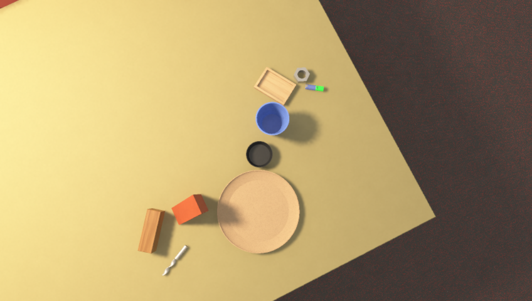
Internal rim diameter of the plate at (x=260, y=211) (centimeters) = 21.7
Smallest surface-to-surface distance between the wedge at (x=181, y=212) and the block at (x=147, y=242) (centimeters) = 1.7
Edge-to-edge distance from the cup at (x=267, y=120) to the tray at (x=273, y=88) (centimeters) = 2.8
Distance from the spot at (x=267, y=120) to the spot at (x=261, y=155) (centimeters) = 10.1
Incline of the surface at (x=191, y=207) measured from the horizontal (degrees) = 51
